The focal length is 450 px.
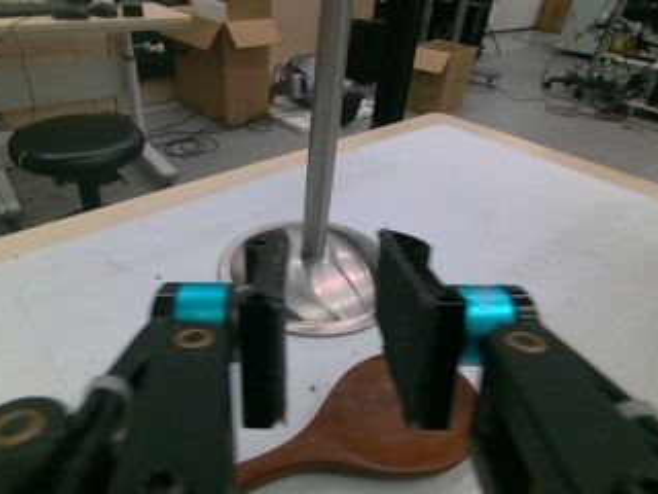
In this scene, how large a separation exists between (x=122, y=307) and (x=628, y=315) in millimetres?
384

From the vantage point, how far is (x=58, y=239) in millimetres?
377

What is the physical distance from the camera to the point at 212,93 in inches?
93.20

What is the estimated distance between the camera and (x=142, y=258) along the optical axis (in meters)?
0.361

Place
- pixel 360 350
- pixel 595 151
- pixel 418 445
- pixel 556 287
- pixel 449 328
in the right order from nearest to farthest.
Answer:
pixel 449 328, pixel 418 445, pixel 360 350, pixel 556 287, pixel 595 151

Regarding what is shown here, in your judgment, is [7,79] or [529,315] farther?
[7,79]

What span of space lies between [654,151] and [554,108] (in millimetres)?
742

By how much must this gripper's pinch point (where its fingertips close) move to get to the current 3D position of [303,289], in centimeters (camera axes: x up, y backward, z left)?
(-2.5, -22.7, 2.0)

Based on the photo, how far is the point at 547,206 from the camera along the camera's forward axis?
504 millimetres

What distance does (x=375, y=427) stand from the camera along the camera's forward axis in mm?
239

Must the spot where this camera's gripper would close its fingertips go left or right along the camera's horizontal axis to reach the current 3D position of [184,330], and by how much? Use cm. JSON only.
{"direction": "left", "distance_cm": 2.3}

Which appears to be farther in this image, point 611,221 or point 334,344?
point 611,221

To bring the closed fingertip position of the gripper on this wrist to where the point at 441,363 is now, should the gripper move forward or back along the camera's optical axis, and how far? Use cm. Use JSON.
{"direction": "back", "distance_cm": 3.6}

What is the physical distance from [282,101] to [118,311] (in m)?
2.525

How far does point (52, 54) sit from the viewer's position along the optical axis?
1720 mm

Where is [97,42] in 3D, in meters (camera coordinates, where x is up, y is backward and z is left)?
(0.867, -1.801, 0.981)

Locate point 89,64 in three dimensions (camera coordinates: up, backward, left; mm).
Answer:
(735, -1715, 968)

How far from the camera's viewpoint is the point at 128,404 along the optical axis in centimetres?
6.2

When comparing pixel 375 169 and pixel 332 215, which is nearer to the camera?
pixel 332 215

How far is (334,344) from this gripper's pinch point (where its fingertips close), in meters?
0.200

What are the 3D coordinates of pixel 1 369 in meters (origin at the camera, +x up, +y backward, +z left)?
(-0.076, -0.258, 0.203)

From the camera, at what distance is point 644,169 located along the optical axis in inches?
92.21

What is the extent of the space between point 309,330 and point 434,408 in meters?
0.234

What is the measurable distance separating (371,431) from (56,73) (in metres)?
1.950

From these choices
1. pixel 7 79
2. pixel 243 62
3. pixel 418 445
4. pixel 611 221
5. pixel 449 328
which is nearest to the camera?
pixel 449 328

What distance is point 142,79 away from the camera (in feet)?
8.109

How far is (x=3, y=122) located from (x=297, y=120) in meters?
1.499
